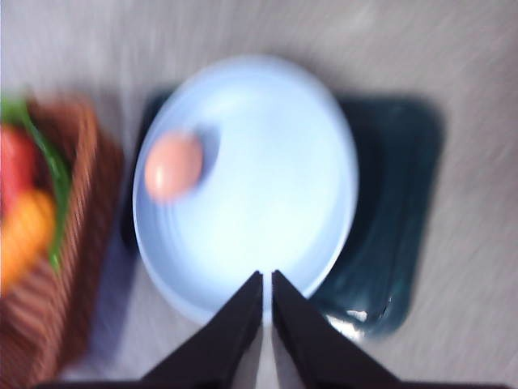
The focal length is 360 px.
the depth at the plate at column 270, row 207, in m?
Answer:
0.28 m
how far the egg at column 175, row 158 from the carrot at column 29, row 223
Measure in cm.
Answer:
18 cm
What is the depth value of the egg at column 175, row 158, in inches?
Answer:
11 in
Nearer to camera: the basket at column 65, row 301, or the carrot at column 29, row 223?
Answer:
The basket
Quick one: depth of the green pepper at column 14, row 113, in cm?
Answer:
37 cm
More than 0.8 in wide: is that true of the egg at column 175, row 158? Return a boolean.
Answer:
True
